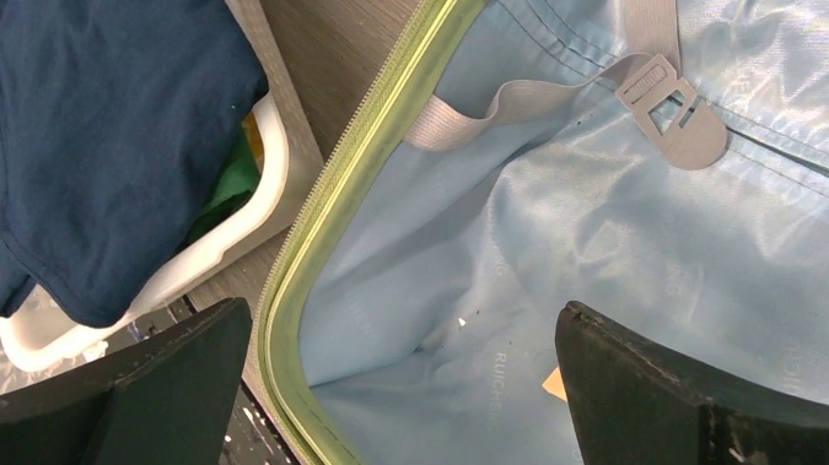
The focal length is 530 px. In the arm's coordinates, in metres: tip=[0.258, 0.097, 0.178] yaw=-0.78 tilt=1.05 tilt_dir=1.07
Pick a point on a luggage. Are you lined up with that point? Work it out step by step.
Luggage: pixel (706, 204)
Spot straight below the gripper: (526, 310)
Error right in the image ≈ 0.091 m
Error up in the image ≈ 0.052 m
Image right, in the arm's axes = (cos(yaw), sin(yaw)) = (cos(-0.78), sin(-0.78)) = (0.711, -0.703)
Image up, in the arm's axes = (-sin(yaw), cos(yaw)) = (0.703, 0.711)
Move = error right × image right + error up × image up = 0.091 × (0.711, -0.703) + 0.052 × (0.703, 0.711) = (0.101, -0.027) m
New position = tip + move = (0.258, 0.097) + (0.101, -0.027) = (0.359, 0.070) m
Length of the move = √(0.101² + (-0.027)²) = 0.105 m
Lined up (within 0.02 m)? 0.105 ≥ 0.02, so no
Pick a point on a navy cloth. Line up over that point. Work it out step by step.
Navy cloth: pixel (102, 54)
Spot straight below the gripper: (526, 310)
Error right in the image ≈ -0.192 m
Error up in the image ≈ 0.133 m
Image right, in the arm's axes = (cos(yaw), sin(yaw)) = (cos(-0.78), sin(-0.78)) = (0.711, -0.703)
Image up, in the arm's axes = (-sin(yaw), cos(yaw)) = (0.703, 0.711)
Move = error right × image right + error up × image up = -0.192 × (0.711, -0.703) + 0.133 × (0.703, 0.711) = (-0.043, 0.230) m
New position = tip + move = (0.258, 0.097) + (-0.043, 0.230) = (0.215, 0.327) m
Length of the move = √((-0.043)² + 0.230²) = 0.234 m
Lined up already (within 0.02 m)? 0.234 ≥ 0.02, so no
